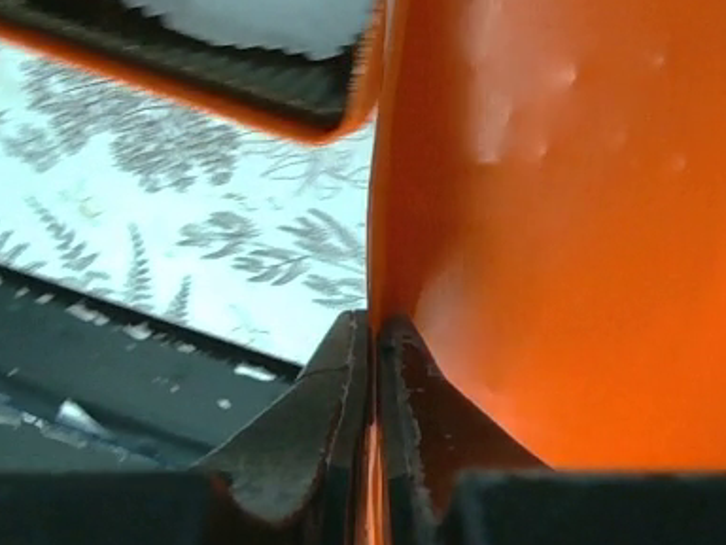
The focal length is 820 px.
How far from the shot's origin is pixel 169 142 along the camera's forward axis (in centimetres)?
28.2

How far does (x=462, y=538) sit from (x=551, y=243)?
121mm

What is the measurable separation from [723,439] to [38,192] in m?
0.245

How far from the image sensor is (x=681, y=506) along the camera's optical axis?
0.109 ft

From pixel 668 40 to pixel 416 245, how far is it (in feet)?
0.179

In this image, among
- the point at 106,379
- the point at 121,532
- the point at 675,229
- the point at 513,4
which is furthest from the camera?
the point at 106,379

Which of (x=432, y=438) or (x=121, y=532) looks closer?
(x=121, y=532)

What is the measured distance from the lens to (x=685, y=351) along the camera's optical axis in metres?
0.166

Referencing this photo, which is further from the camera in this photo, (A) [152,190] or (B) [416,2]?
(A) [152,190]

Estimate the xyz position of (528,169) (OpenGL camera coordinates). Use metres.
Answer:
(0.029, 0.018, -0.142)

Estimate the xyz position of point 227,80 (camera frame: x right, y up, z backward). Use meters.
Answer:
(-0.036, 0.052, -0.219)

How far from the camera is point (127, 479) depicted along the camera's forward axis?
35 mm

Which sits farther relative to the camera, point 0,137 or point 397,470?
point 0,137

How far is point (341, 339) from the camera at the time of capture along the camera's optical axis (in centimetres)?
12.3

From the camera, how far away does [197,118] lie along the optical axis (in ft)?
0.901

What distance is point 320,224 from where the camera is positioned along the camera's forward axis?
0.281 metres

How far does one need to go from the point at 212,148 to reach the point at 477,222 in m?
0.156

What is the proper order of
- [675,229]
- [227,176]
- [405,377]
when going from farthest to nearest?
[227,176] → [675,229] → [405,377]

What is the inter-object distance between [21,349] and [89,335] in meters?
0.035

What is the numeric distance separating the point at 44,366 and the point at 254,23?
18.2 cm

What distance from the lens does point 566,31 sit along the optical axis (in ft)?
0.426

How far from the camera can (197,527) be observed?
3.3 centimetres

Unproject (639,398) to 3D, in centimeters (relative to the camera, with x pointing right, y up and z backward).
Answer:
(5.7, -2.6, -17.0)
